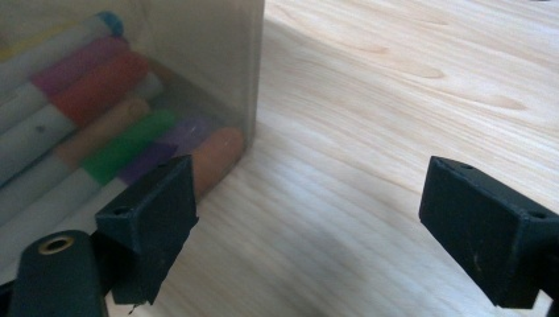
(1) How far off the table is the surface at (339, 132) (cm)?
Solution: 0.0
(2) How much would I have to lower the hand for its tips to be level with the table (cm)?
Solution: 3.1
